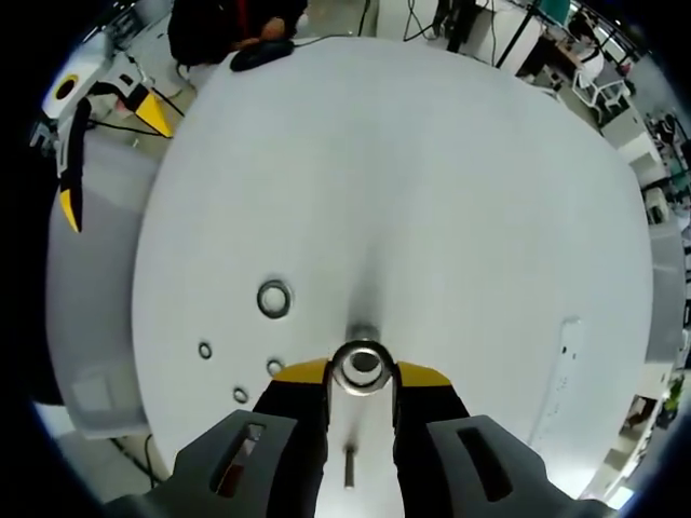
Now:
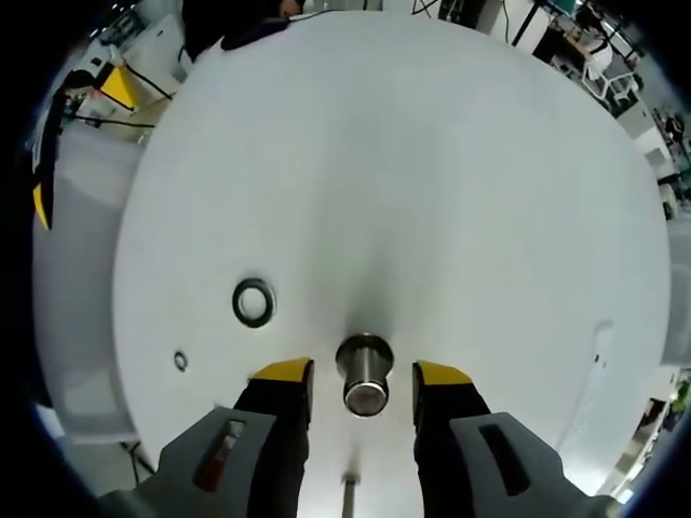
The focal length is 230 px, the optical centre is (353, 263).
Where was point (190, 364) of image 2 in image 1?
[214, 352]
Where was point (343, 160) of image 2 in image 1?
[346, 184]
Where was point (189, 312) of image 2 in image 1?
[215, 308]
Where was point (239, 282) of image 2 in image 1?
[262, 283]
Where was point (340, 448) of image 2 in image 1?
[344, 419]
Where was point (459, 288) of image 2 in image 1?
[436, 286]
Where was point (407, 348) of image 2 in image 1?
[396, 332]
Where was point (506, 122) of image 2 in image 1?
[484, 146]
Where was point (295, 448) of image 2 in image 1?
on the gripper
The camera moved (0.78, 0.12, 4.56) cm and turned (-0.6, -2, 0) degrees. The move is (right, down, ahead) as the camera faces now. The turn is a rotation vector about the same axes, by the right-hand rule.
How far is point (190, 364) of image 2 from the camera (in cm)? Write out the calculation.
Match in image 1: (214, 352)
Lens distortion: too large to triangulate
Estimated depth ≈ 14.8 cm
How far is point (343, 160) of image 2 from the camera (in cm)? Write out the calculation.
Match in image 1: (346, 184)
Lens distortion: too large to triangulate
Estimated depth ≈ 15.7 cm
